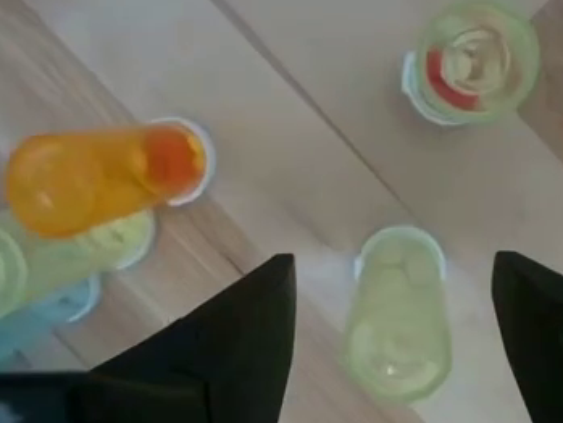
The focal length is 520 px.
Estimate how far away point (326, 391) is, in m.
0.173
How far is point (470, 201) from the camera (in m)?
0.158
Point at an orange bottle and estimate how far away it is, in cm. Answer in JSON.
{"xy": [84, 178], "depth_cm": 10.7}
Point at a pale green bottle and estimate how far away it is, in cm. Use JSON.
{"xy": [407, 252], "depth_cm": 15.3}
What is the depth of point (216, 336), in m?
0.069
